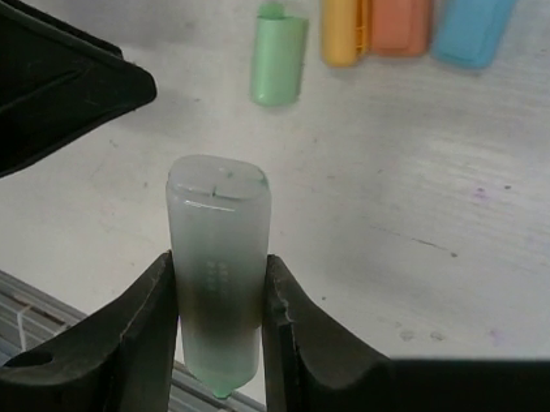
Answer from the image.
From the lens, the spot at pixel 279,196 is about 11.0 inches away.
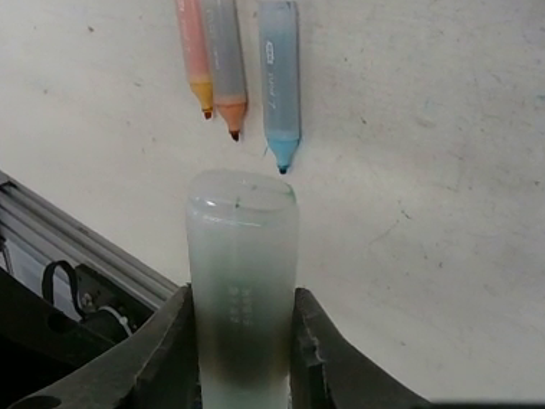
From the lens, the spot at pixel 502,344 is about 11.8 inches away.
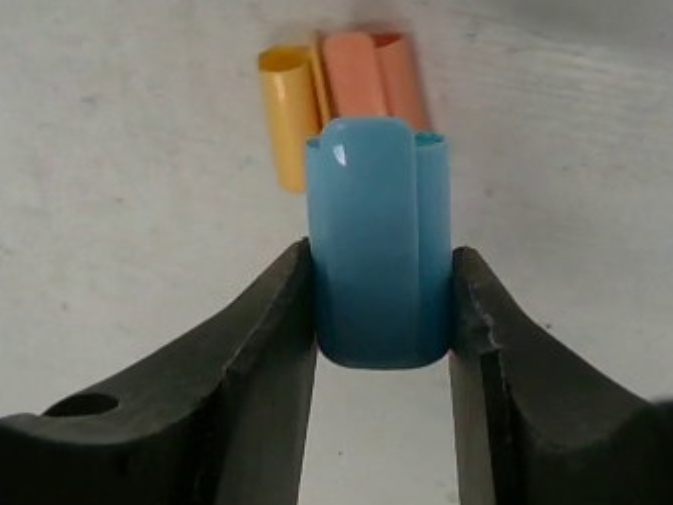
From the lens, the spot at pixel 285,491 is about 4.2 inches away.
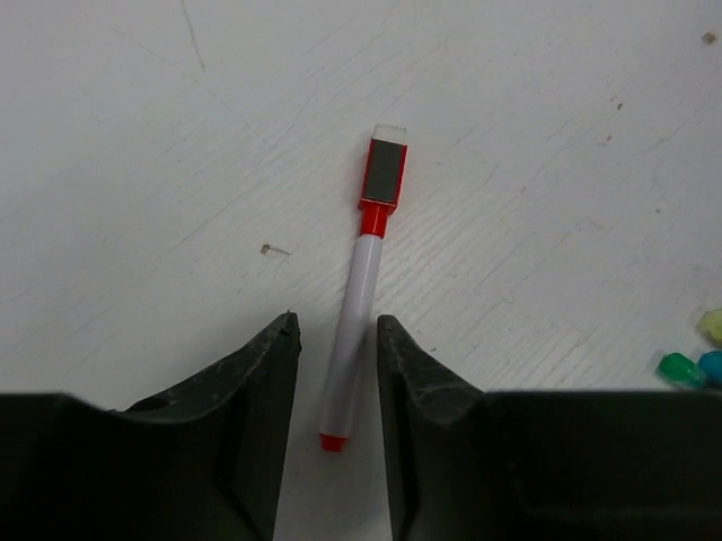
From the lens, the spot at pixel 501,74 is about 6.8 inches away.
